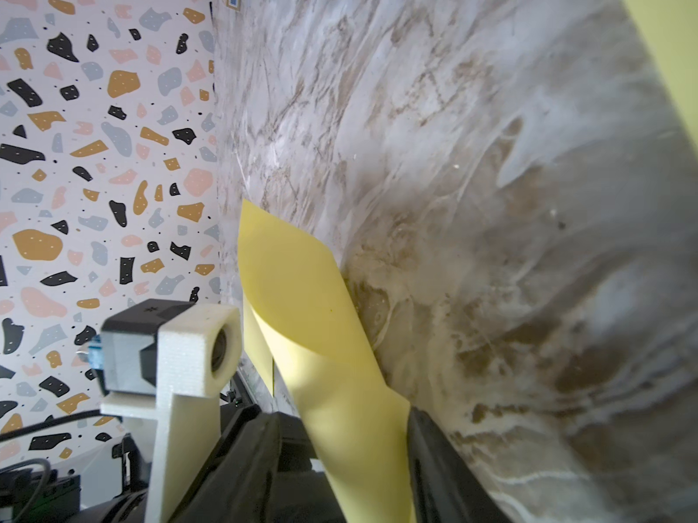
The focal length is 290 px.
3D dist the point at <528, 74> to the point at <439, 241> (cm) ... 6.1
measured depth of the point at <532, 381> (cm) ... 9.8
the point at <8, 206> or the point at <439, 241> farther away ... point at <8, 206>
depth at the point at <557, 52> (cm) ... 8.8
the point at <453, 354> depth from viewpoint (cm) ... 12.4
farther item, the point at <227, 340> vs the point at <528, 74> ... point at <227, 340>
